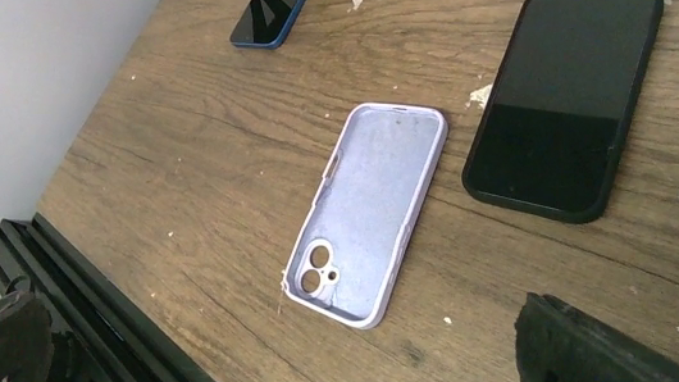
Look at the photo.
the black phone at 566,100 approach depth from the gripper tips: 0.199 m
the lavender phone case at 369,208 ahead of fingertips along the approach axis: 0.218 m
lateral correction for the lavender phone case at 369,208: right
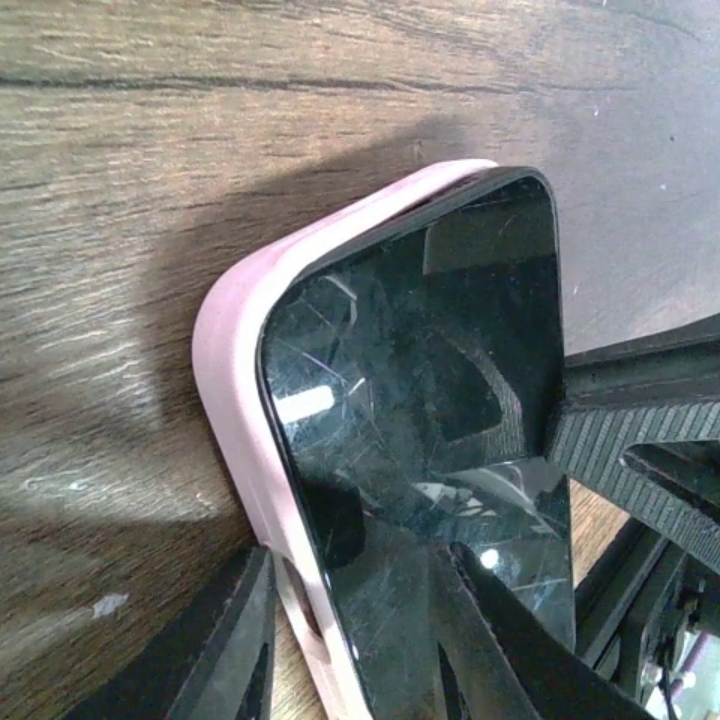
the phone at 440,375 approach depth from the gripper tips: 0.017 m
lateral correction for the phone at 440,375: right
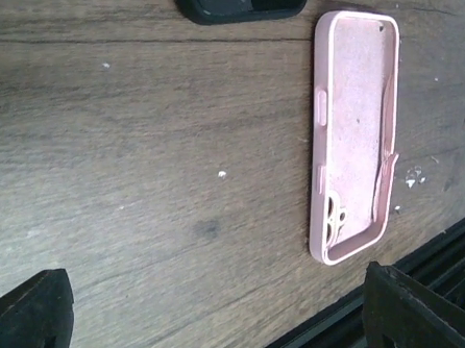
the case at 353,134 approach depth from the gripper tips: 0.167 m
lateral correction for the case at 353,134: right
